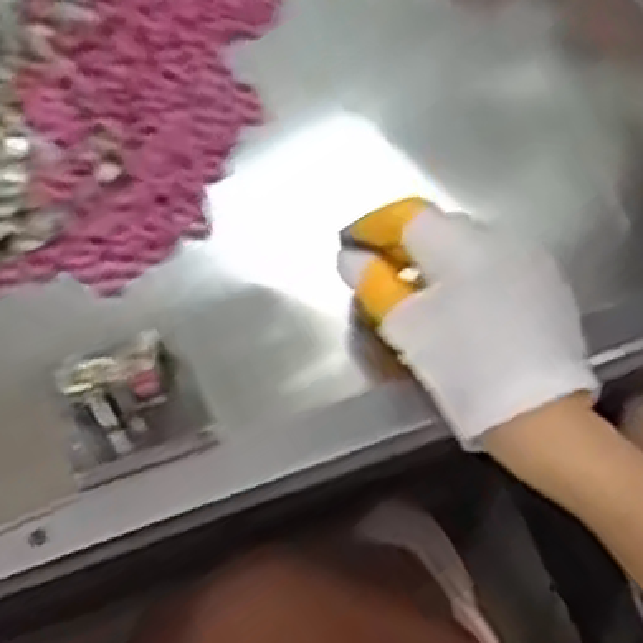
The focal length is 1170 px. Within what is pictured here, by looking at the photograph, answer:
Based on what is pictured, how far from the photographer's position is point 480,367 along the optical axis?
0.465m

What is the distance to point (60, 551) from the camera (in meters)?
0.488

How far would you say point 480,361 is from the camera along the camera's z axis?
18.37 inches

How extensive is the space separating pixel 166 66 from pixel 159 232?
101mm

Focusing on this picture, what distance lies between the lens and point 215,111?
1.918ft

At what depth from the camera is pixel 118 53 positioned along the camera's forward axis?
23.49 inches

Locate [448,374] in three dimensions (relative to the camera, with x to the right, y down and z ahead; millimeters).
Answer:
(51, 21, 463)

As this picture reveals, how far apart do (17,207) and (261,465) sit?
0.557 ft

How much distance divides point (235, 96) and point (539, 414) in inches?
9.42

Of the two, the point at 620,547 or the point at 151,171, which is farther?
the point at 151,171

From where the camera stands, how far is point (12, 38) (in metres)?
0.587

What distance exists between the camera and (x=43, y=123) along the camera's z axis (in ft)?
1.853

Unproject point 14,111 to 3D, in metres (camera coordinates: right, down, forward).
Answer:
(-0.146, -0.100, 0.570)

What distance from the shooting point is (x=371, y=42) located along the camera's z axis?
2.196ft

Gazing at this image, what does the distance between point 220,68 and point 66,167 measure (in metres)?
0.099

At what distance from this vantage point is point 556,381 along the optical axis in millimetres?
466

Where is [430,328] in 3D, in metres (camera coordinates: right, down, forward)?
(0.044, 0.003, 0.462)

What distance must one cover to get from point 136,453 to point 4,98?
196 mm

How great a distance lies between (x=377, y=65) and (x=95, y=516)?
31.8 cm
